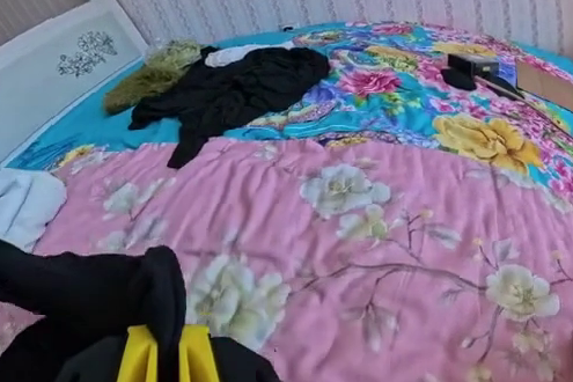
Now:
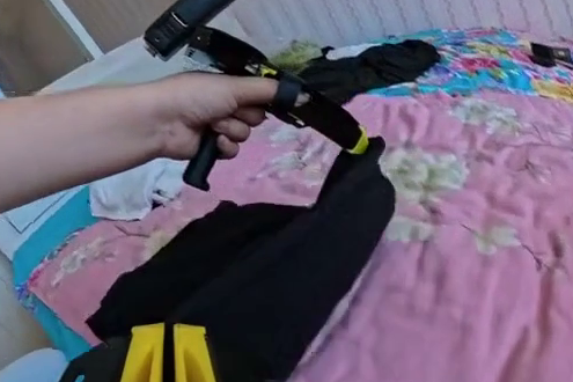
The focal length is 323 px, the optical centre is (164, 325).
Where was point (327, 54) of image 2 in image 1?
[206, 58]
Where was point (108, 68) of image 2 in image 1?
out of view
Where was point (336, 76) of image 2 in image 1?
[199, 104]
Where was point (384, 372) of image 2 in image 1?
out of view
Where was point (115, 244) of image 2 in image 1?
out of view
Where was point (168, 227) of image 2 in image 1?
out of view
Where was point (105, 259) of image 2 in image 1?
out of view
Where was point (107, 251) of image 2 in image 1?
out of view
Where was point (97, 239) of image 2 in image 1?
out of view
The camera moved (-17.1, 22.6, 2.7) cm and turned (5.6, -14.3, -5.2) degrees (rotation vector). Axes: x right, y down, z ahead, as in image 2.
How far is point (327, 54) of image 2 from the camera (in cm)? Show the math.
Same point in image 1: (206, 58)
Lens distortion: too large to triangulate
Estimated depth ≈ 91.1 cm
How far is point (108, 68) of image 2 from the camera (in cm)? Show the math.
Same point in image 1: out of view, so can't triangulate
Estimated depth ≈ 117.9 cm
